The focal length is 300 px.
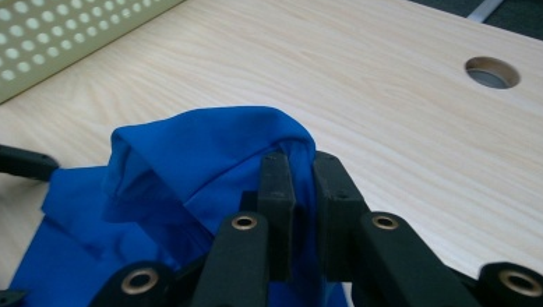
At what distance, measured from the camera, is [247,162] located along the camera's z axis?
0.445ft

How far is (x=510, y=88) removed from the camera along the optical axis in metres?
0.289

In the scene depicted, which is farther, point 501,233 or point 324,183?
point 501,233

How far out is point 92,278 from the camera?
194 mm

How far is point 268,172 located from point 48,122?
0.281 metres

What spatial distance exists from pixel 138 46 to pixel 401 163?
0.306 m

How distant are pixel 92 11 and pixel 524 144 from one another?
429 millimetres

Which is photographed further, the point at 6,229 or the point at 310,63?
the point at 310,63

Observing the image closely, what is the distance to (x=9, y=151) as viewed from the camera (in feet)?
0.705

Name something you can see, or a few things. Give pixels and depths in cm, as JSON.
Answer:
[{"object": "basket", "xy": [57, 30], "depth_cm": 30.4}]

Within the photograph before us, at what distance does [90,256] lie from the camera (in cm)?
20.2

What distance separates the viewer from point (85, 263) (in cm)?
19.9

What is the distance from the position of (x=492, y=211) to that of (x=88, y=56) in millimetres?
412

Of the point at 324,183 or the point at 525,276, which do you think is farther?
the point at 324,183

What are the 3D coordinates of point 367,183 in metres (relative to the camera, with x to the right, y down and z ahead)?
(0.073, 0.023, 0.231)

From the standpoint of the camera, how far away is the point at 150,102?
29.1cm

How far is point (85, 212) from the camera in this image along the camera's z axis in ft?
0.709

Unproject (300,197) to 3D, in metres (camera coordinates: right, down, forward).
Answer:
(0.009, 0.014, 0.098)
